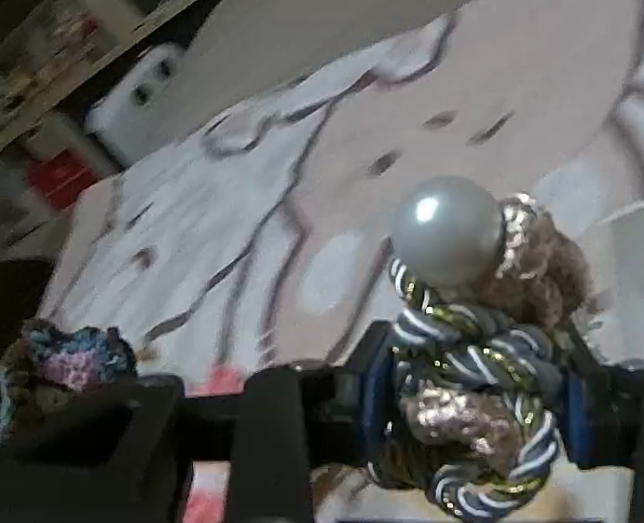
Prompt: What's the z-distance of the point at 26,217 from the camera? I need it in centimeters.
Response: Roughly 185.9 centimeters.

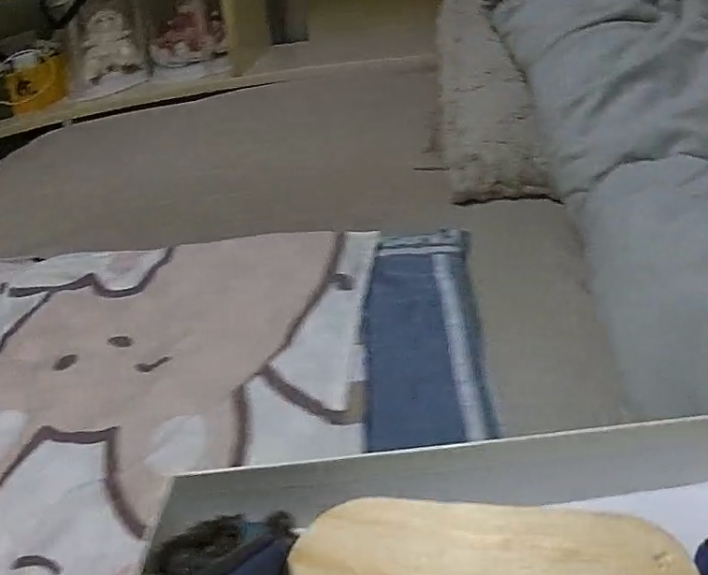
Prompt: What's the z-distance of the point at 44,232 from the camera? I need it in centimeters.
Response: Roughly 81.5 centimeters.

